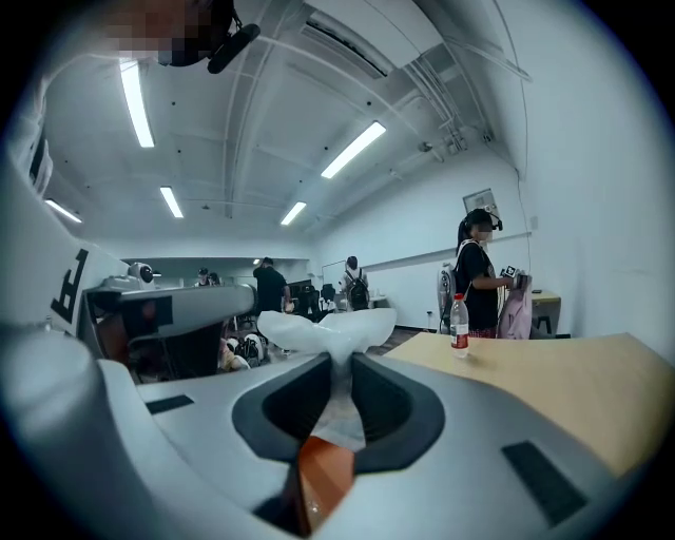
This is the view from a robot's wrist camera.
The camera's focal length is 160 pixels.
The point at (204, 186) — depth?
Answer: Roughly 2.702 m
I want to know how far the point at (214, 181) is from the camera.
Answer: Roughly 2.711 m
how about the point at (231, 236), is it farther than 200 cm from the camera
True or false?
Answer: True
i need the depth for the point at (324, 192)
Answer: Roughly 3.553 m
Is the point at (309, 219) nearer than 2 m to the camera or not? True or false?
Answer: False
